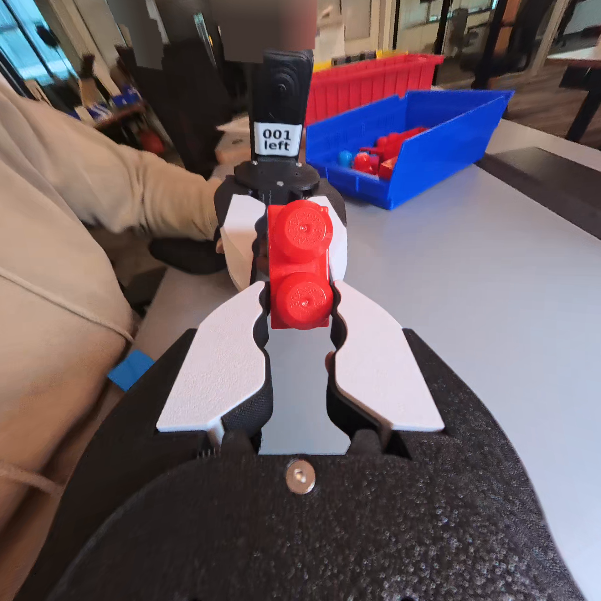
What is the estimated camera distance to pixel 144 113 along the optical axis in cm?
344.2

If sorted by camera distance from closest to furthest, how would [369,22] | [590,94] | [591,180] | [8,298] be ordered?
[8,298], [591,180], [590,94], [369,22]

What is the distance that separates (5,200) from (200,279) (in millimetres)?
187

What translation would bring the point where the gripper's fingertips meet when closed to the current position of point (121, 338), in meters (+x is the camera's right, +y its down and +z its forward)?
(-0.197, 0.051, 0.134)

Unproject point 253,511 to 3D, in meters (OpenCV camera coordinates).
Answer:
(-0.008, 0.038, 0.045)

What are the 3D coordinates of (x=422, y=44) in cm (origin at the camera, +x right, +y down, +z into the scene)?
(205.9, -430.6, 424.8)

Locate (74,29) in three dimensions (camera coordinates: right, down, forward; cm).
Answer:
(-360.8, -433.4, 403.3)

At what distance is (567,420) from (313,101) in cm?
84.4

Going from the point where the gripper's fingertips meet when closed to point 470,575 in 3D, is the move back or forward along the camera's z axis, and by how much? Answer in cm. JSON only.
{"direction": "back", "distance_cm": 10.6}

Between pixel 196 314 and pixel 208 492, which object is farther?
pixel 196 314

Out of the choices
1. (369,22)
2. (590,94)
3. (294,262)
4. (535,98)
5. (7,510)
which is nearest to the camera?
(294,262)

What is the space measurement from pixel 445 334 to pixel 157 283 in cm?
48.2

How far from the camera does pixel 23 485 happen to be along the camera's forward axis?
173mm

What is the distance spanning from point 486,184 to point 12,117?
2.042 ft

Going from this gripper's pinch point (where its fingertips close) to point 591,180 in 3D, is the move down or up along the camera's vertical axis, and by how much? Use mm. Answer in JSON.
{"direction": "up", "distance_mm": 175}

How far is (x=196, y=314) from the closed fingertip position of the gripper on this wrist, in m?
0.208

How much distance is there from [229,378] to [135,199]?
0.393 metres

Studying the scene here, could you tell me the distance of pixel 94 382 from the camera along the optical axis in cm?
23.5

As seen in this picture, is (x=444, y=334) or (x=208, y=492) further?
(x=444, y=334)

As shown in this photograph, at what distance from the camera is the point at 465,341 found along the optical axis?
0.759 ft

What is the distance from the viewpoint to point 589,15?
3.592m

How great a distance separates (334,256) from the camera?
0.163 meters

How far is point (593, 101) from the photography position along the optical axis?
161.0 centimetres

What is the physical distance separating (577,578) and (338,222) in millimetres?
238

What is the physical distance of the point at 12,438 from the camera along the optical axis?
6.81 inches

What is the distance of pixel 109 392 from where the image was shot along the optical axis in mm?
249

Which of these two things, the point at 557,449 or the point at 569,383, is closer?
the point at 557,449
